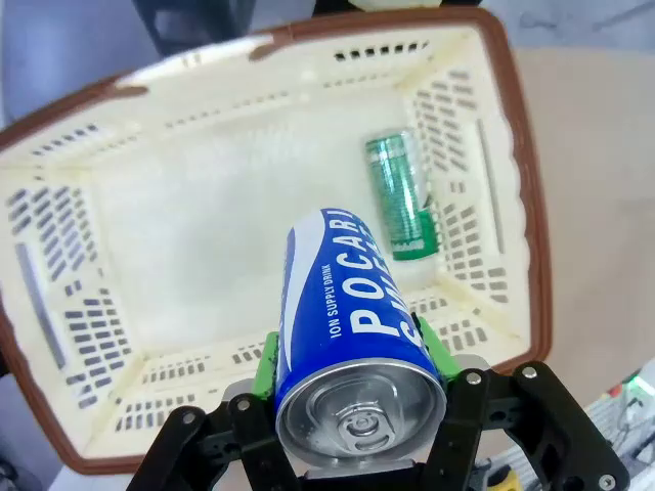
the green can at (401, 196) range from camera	0.36 meters
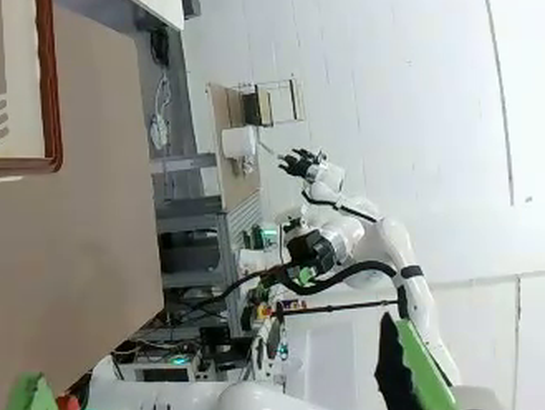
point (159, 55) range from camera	4.27 meters
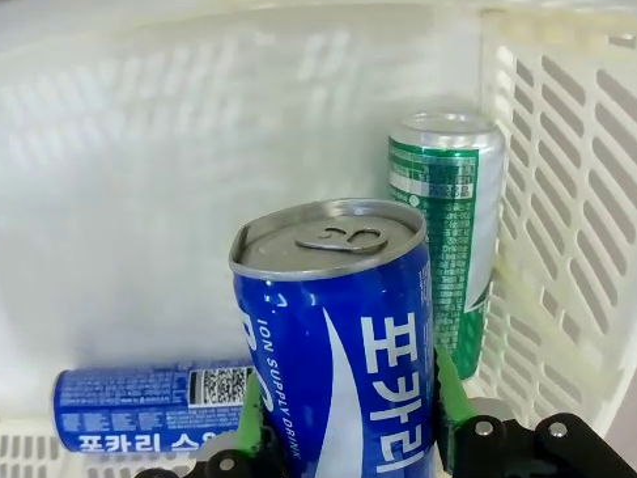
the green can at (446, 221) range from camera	0.20 meters
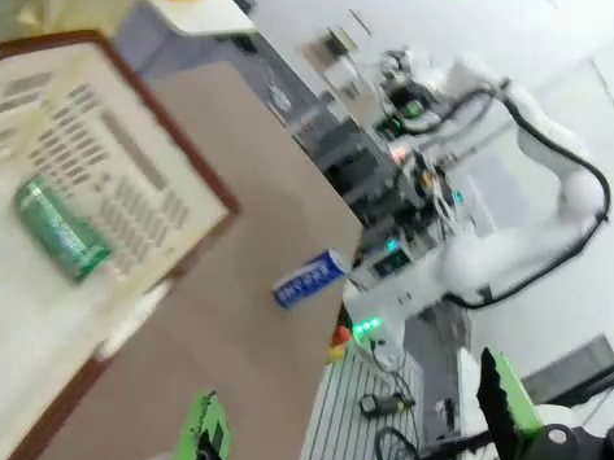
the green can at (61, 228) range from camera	0.47 meters
